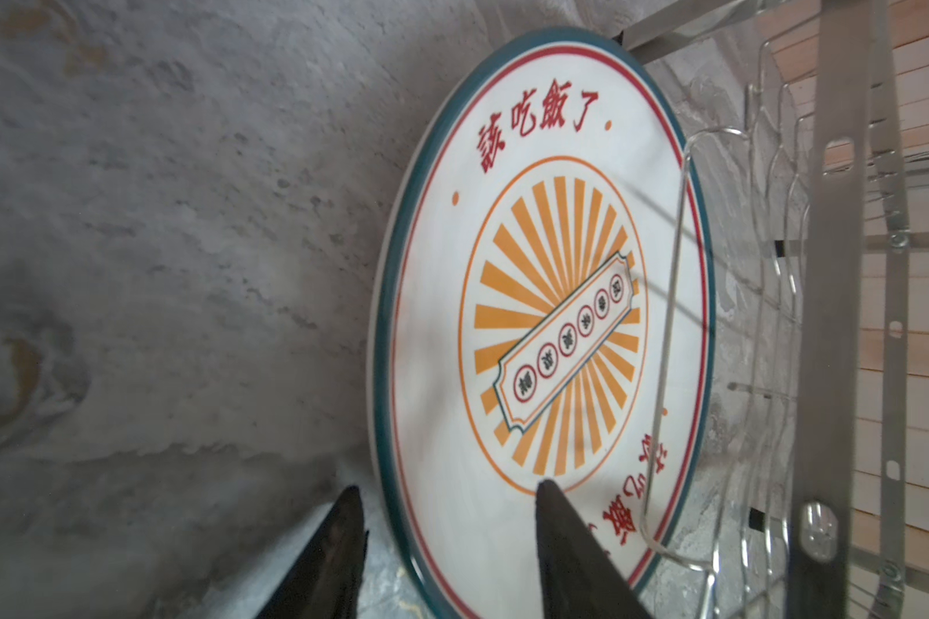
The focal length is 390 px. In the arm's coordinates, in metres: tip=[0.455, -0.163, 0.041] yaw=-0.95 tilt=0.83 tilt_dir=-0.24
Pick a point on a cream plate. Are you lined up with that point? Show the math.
Cream plate: pixel (524, 275)
Going straight down, the gripper lands at: (412, 475)
Error right in the image ≈ 0.051 m
Error up in the image ≈ 0.053 m
Image right, in the arm's axes = (cos(yaw), sin(yaw)) = (cos(-0.95), sin(-0.95)) = (0.582, -0.813)
Image up, in the arm's axes = (-sin(yaw), cos(yaw)) = (0.813, 0.582)
Move = error right × image right + error up × image up = 0.051 × (0.582, -0.813) + 0.053 × (0.813, 0.582) = (0.073, -0.011) m
Goal = tip + move = (0.455, -0.163) + (0.073, -0.011) = (0.528, -0.174) m
Distance to move = √(0.073² + (-0.011)²) = 0.074 m
Lined up (within 0.02 m)? 0.074 ≥ 0.02, so no
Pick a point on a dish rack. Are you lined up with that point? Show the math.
Dish rack: pixel (821, 164)
Going straight down, the gripper lands at: (412, 475)
Error right in the image ≈ 0.095 m
Error up in the image ≈ 0.082 m
Image right, in the arm's axes = (cos(yaw), sin(yaw)) = (cos(-0.95), sin(-0.95)) = (0.582, -0.813)
Image up, in the arm's axes = (-sin(yaw), cos(yaw)) = (0.813, 0.582)
Move = error right × image right + error up × image up = 0.095 × (0.582, -0.813) + 0.082 × (0.813, 0.582) = (0.122, -0.030) m
Goal = tip + move = (0.455, -0.163) + (0.122, -0.030) = (0.577, -0.193) m
Distance to move = √(0.122² + (-0.030)²) = 0.126 m
Lined up (within 0.02 m)? 0.126 ≥ 0.02, so no
